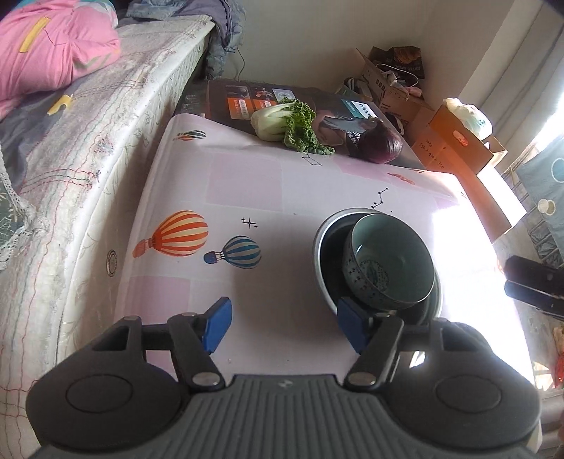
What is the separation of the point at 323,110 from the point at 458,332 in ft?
2.185

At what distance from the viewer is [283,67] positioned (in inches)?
55.83

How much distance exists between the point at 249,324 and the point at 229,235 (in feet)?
0.342

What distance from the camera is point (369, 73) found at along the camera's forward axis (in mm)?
1365

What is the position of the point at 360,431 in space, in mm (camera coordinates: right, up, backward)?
(16, -39, -42)

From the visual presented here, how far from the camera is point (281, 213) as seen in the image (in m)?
0.332

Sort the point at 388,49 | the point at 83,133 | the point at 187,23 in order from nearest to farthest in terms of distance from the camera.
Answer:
the point at 83,133 < the point at 187,23 < the point at 388,49

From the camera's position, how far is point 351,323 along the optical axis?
0.110m

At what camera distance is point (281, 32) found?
1.220m

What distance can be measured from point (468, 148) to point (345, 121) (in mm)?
570

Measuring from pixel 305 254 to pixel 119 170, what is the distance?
0.329 m

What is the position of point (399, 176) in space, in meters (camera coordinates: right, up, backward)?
(0.227, 0.126, -0.473)

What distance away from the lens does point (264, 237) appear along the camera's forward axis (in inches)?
12.09

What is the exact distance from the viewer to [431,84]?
46.48 inches

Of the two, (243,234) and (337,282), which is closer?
(337,282)

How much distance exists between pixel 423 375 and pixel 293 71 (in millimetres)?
1788

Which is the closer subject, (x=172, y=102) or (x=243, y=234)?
(x=243, y=234)

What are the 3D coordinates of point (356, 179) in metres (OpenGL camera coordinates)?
(0.117, 0.098, -0.408)

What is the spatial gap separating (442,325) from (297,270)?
0.217 meters

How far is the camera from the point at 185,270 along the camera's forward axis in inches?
10.18

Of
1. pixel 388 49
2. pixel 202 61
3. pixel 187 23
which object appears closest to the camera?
pixel 187 23

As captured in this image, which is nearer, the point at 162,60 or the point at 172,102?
the point at 162,60

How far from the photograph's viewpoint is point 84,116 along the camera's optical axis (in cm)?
27.9
